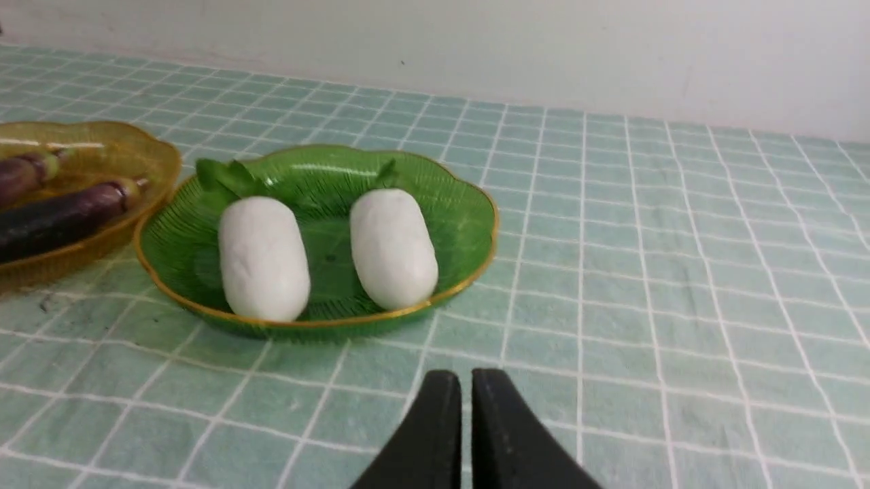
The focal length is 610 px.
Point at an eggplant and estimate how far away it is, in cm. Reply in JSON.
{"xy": [28, 168], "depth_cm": 51.4}
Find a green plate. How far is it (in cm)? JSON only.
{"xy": [321, 175], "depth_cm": 53.4}
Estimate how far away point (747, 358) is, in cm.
40.6
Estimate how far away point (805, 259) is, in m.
0.51
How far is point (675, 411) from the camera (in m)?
0.36
